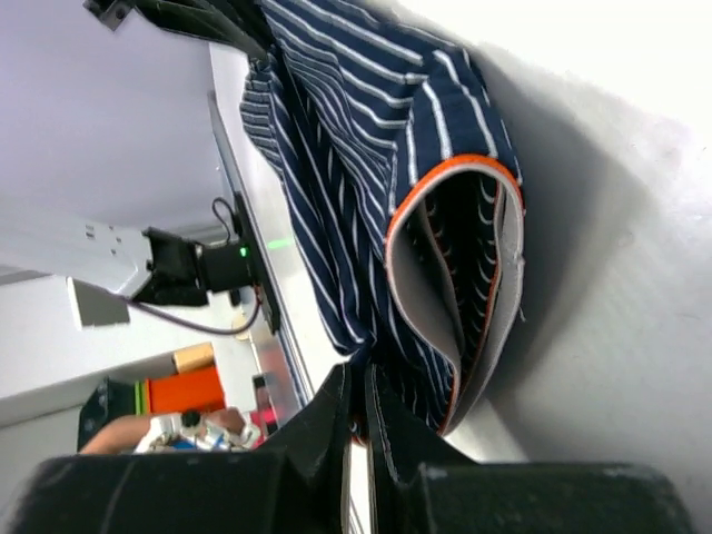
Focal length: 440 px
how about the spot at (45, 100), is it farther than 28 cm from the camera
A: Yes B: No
A
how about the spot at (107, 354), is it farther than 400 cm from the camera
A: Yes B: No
B
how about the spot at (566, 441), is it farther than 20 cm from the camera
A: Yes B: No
B
